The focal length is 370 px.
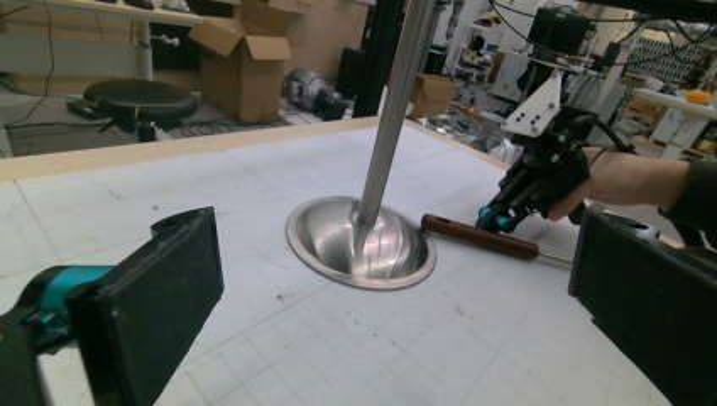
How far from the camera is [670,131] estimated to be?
11.123 feet

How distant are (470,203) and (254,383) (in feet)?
1.21

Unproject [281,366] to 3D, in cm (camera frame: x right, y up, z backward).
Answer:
(-4.8, -10.1, -22.7)

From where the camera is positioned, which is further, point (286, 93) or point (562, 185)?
point (286, 93)

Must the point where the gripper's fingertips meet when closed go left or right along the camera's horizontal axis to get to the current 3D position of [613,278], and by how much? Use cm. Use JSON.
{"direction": "right", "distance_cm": 4.7}

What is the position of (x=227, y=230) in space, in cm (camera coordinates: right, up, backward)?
(-11.9, -2.5, -33.1)

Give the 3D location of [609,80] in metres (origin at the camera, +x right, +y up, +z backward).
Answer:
(2.277, 1.117, -3.305)

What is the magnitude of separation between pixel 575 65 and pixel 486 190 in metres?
3.56

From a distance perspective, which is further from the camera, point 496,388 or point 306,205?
point 306,205

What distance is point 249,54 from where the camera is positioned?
2.06 metres

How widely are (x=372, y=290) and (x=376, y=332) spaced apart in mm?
44

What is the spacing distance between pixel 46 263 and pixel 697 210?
582 millimetres

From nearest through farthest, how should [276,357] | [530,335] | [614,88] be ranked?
1. [276,357]
2. [530,335]
3. [614,88]

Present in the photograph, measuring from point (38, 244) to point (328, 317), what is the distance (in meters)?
0.22

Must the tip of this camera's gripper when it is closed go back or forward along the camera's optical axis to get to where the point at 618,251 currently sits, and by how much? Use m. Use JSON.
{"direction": "back", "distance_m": 0.034}

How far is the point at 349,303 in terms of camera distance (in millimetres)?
287

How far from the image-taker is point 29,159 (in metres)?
0.36

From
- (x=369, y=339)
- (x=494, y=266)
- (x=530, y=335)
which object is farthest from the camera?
(x=494, y=266)

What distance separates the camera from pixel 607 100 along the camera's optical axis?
3.36m

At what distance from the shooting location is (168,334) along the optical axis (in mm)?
66

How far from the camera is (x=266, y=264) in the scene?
0.30m

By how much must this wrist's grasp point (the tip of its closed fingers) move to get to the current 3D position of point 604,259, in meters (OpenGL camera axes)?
(0.047, -0.005, 0.030)

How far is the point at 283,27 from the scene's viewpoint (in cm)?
228.3

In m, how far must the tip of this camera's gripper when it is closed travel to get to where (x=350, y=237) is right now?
0.24

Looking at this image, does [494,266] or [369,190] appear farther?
[494,266]

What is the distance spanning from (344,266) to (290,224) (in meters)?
0.07

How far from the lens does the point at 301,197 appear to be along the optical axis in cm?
41.2
